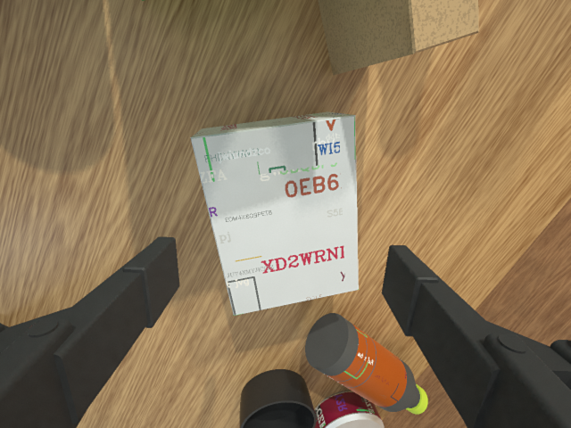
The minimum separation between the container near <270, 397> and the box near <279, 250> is 0.133 m.
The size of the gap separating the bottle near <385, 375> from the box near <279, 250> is 0.060 m.
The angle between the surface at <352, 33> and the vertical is 0°.
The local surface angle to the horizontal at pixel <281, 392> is 89°.
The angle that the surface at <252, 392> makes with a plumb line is 3°.
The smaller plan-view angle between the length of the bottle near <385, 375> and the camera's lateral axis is 44°.
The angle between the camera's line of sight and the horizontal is 66°.
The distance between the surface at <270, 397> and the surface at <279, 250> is 0.185 m.
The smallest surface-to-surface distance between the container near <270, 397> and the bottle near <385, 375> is 0.040 m.
